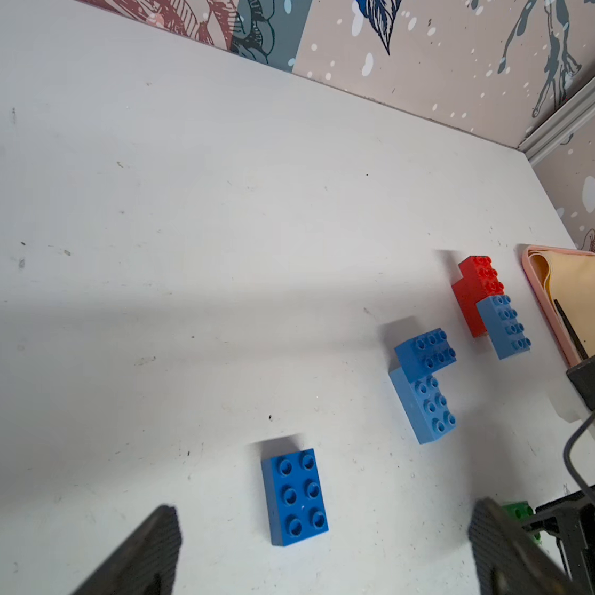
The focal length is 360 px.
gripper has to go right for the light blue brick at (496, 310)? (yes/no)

yes

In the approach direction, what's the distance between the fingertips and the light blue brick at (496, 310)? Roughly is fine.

about 28 centimetres

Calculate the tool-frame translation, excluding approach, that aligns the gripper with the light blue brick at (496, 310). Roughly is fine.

right 19 centimetres, down 8 centimetres

